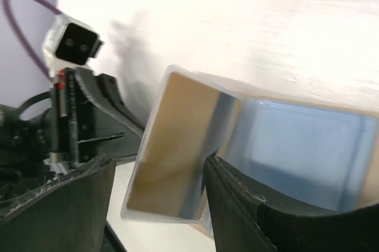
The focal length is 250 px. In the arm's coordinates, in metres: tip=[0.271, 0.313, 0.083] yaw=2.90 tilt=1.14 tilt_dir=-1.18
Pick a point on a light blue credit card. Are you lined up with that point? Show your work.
Light blue credit card: at (301, 149)
Where the gripper would land if it went straight down: (158, 162)
Error right in the image: about 0.052 m
Error up in the image: about 0.007 m
Image right, in the arm's axes = (cos(yaw), sin(yaw)) = (cos(2.90), sin(2.90)) = (-0.971, 0.239)
Image up, in the arm's axes = (-sin(yaw), cos(yaw)) = (-0.239, -0.971)
Move = error right * image right + error up * image up = 0.052 * (-0.971, 0.239) + 0.007 * (-0.239, -0.971) = (-0.052, 0.006) m
New position = tip + move = (0.271, 0.313) + (-0.052, 0.006) = (0.219, 0.319) m
Length of the move = sqrt((-0.052)^2 + 0.006^2) = 0.052 m
Lined up (within 0.02 m)? 0.052 >= 0.02, so no
